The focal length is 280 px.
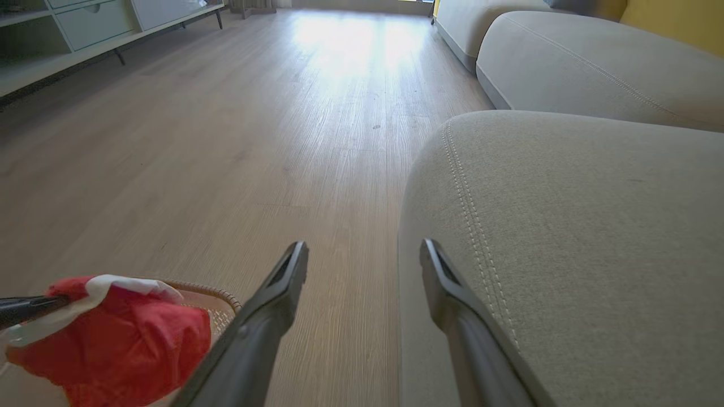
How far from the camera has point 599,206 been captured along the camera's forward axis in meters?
0.23

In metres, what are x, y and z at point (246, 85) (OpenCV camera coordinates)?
(-0.521, -0.534, 1.253)

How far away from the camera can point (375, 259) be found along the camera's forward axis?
603mm

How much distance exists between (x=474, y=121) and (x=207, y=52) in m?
1.78

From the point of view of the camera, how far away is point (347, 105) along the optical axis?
1.14 meters

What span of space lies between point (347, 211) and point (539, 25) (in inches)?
34.95

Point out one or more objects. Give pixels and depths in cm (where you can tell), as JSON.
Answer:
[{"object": "seat", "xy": [565, 225], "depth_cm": 21.9}, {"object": "clothing", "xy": [124, 340]}, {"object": "low white cabinet", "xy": [85, 22], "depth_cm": 101.1}]

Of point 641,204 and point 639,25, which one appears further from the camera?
point 639,25

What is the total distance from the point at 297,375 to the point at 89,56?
1416 mm

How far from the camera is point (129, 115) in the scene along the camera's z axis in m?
1.01

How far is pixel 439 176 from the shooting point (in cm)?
33.0

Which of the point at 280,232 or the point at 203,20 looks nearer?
the point at 280,232

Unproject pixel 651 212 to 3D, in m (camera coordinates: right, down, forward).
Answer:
(0.233, 0.008, 0.216)

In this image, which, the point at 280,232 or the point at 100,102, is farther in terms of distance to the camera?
the point at 100,102

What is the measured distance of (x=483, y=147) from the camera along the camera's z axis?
0.32 metres

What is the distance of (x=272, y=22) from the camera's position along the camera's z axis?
216.9 cm

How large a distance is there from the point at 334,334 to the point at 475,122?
406 mm

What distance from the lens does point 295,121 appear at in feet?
3.35
